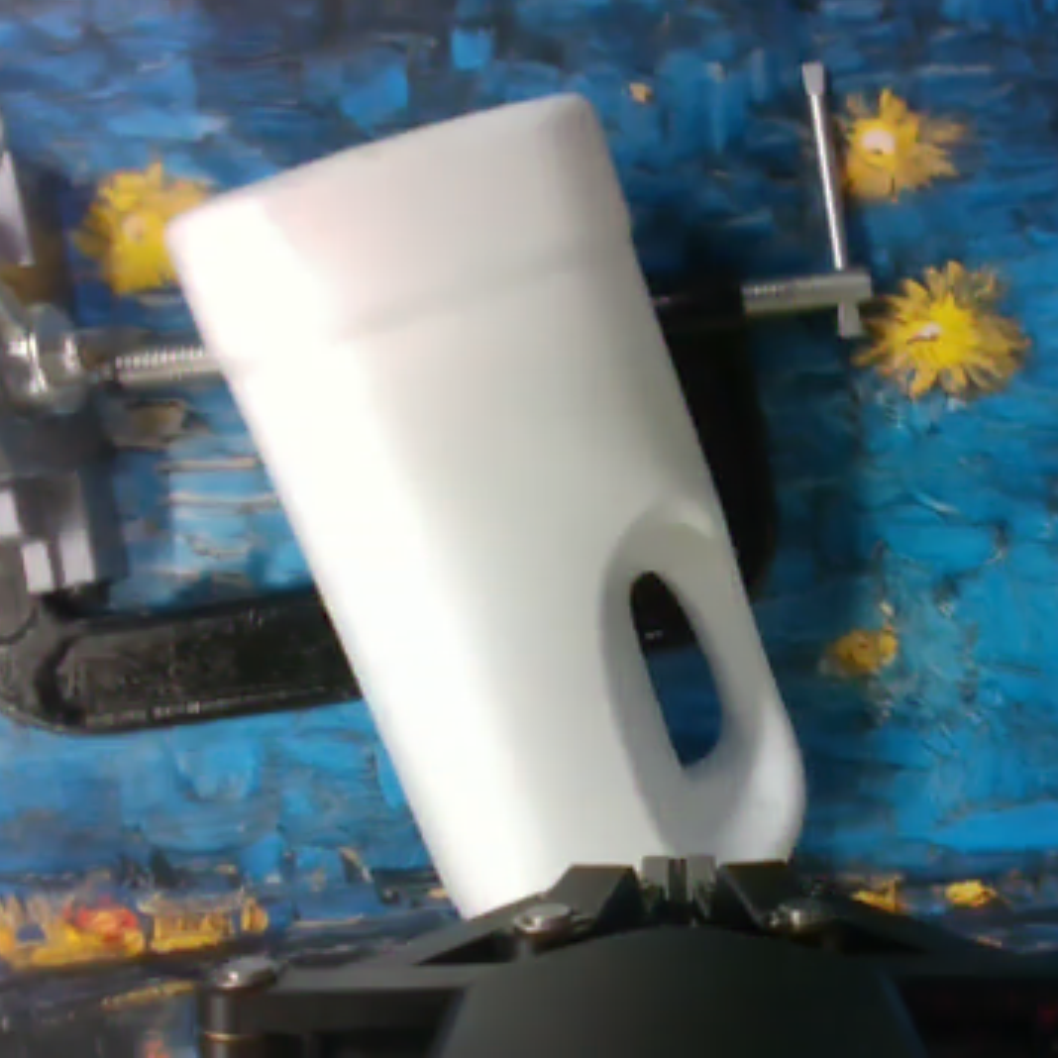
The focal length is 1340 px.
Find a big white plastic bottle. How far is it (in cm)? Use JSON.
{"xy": [411, 274], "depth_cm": 35.5}
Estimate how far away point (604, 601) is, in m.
0.391
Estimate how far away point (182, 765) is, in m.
0.492
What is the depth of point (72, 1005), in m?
0.496
